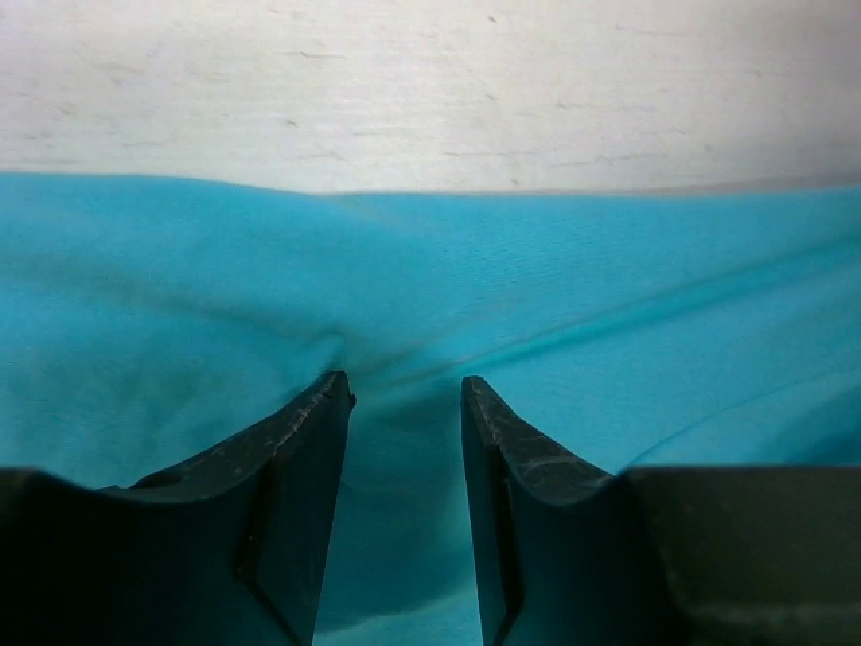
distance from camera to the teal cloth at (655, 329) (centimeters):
18.2
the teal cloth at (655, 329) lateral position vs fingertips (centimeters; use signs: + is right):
8.6
